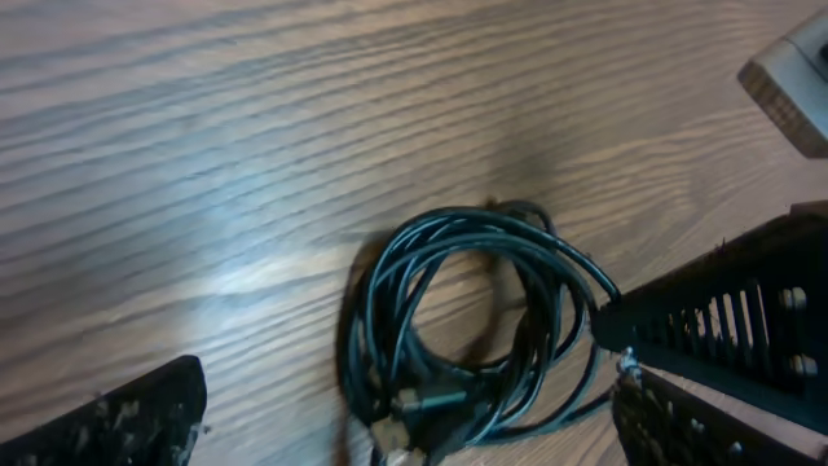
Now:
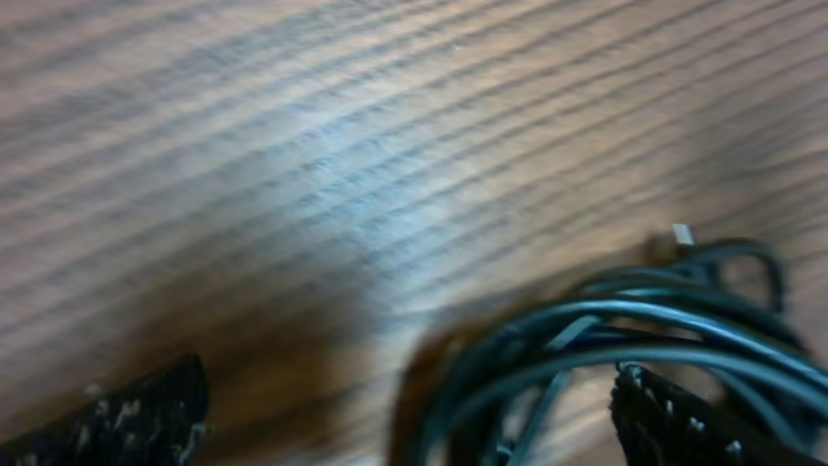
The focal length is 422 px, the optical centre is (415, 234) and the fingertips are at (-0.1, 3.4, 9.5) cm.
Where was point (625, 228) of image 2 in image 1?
[477, 196]
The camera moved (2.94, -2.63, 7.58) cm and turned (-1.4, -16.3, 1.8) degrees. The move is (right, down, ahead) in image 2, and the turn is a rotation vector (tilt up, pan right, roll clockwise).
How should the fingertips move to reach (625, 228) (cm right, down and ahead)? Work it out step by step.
Match in image 1: (477, 196)
Lens distortion: small
With the camera's turn undone = (477, 196) rotated by (1.4, 16.3, -1.8) degrees = (607, 178)
Disparity in y = 178 - 228 = -50 px
Pixels from centre = 178 - 234 = -56 px
Depth = (focal length * move down - pixels from centre * move ahead) / disparity = (422 * (-2.63) - (-56) * 7.58) / (-50) = (-1109.86 - (-424.48)) / (-50) = -685.38 / (-50) = 13.7 cm
Right of the camera = (x - centre x) * depth / focal length = (625 - 415) * 13.7 / 422 = 6.8 cm
Down from the camera = (y - centre y) * depth / focal length = (228 - 234) * 13.7 / 422 = -0.2 cm
From the fingertips = (right, down, depth) - fingertips = (6.8, -0.2, 13.7) - (-0.1, 3.4, 9.5) = (6.9, -3.6, 4.2) cm
Between the fingers? no
